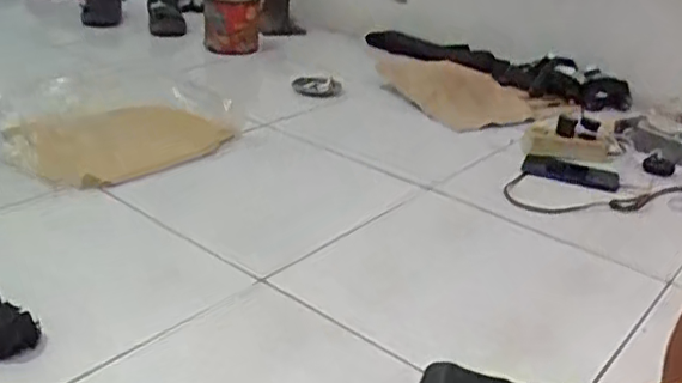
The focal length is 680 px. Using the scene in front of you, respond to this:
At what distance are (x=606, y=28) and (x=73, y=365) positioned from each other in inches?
59.70

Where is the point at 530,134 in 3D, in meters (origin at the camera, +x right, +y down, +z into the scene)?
(0.371, -0.111, 1.339)

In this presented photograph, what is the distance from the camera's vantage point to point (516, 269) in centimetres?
100.5

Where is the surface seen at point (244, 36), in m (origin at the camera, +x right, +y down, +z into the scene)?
(-0.257, -0.413, 1.822)

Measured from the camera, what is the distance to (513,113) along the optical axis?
60.31 inches

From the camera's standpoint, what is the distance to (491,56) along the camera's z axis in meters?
1.829

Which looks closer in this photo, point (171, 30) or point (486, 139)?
point (486, 139)

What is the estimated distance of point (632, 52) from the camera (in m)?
1.701

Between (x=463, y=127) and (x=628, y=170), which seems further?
(x=463, y=127)

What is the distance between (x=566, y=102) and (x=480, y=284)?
77.6 cm

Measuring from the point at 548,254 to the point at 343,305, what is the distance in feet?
1.104

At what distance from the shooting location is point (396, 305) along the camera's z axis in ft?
3.004

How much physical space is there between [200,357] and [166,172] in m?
0.395

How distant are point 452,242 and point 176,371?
474 millimetres

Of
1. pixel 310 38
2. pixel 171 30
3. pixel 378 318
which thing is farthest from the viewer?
pixel 310 38

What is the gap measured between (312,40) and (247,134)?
102.5 cm

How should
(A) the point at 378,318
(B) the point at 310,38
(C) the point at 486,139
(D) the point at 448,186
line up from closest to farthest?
(A) the point at 378,318 < (D) the point at 448,186 < (C) the point at 486,139 < (B) the point at 310,38

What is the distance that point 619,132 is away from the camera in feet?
4.460

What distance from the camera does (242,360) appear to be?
77.0 centimetres

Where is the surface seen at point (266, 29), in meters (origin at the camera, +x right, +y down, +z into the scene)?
(-0.210, -0.455, 1.922)

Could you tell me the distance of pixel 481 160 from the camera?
1291 mm

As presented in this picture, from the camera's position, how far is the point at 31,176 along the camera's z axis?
1.111 metres

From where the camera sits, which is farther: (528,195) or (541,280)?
(528,195)
